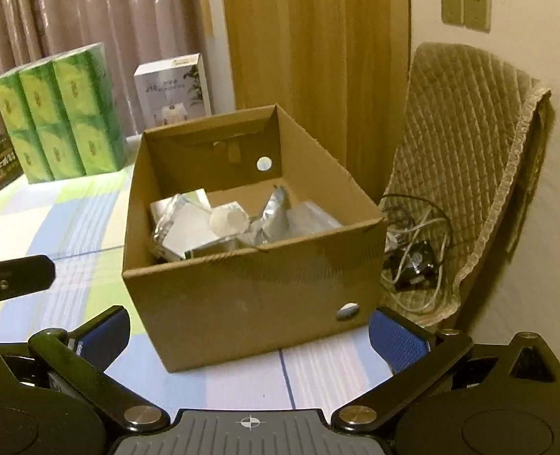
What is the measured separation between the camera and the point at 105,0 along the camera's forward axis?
48.96 inches

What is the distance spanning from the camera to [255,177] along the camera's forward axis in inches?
23.74

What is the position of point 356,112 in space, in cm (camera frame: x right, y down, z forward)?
(21.5, -31.8, 97.3)

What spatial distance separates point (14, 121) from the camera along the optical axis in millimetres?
597

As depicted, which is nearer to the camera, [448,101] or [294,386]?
[294,386]

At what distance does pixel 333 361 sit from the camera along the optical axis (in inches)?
12.92

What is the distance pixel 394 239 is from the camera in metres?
0.88

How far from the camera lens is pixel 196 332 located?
299 millimetres

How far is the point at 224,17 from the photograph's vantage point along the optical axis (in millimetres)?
746

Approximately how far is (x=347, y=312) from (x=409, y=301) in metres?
0.54

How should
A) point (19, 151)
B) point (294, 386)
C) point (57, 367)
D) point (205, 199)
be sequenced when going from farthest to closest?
1. point (19, 151)
2. point (205, 199)
3. point (294, 386)
4. point (57, 367)

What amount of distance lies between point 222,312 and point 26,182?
70.2cm

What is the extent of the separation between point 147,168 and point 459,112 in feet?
2.08

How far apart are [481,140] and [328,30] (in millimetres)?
459

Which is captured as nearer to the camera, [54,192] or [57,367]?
[57,367]

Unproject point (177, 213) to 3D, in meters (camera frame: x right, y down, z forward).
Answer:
(-0.106, -0.015, 0.373)

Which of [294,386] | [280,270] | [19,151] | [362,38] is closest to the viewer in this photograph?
[280,270]

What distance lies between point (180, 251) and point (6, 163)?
660 millimetres

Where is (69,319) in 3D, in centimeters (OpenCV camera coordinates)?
(-25.4, 11.4, 38.4)

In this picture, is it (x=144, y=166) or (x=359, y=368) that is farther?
(x=144, y=166)

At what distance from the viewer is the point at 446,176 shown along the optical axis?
30.67 inches

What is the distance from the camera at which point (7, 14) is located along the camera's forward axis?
1.08 m

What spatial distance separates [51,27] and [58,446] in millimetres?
1769
